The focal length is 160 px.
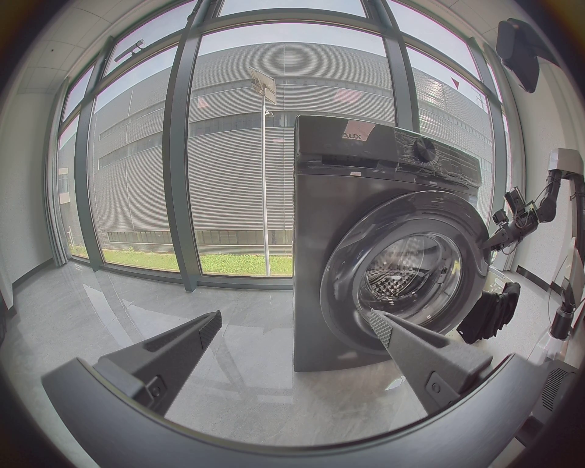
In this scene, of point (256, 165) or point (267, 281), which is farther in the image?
point (267, 281)

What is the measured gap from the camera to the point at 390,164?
0.917 feet

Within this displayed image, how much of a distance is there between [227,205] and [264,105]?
0.667 m

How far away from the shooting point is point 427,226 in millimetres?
310

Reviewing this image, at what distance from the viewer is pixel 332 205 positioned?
0.313m

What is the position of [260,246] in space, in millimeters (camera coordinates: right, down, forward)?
(-211, 91, 1055)

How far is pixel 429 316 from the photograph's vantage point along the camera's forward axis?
39.6cm

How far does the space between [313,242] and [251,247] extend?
2.600ft

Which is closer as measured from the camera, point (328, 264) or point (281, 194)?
point (328, 264)

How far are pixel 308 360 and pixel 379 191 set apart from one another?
1.895ft

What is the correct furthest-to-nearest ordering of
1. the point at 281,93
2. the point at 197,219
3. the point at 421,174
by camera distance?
the point at 197,219
the point at 281,93
the point at 421,174

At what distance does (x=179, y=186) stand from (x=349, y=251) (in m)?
1.036

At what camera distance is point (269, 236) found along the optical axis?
1.033 metres

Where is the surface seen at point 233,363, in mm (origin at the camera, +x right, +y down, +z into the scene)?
(-249, 556, 533)

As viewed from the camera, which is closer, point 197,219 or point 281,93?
point 281,93

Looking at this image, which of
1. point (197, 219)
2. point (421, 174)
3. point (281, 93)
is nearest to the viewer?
point (421, 174)

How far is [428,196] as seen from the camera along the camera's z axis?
0.964 ft

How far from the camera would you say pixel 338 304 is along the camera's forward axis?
13.75 inches

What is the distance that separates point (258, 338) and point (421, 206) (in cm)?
82.7

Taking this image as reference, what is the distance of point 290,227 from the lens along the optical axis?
1.011 m

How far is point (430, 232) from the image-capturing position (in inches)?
12.57

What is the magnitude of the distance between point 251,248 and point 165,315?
0.710 m

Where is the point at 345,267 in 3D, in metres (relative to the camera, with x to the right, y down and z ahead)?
(0.114, 0.072, 0.321)
